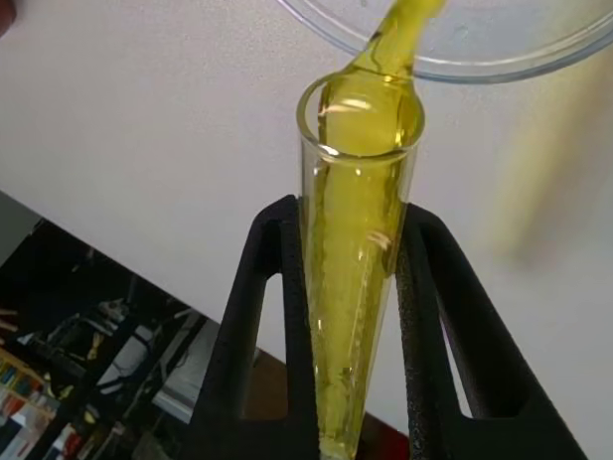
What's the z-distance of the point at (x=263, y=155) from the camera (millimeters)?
271 mm.
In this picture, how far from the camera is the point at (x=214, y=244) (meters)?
0.377 m.
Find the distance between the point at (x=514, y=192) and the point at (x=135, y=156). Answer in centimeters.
20.5 cm.
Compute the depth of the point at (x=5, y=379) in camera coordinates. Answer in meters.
2.103 m.
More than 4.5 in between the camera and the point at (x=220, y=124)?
Yes.
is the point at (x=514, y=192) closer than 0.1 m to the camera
No.
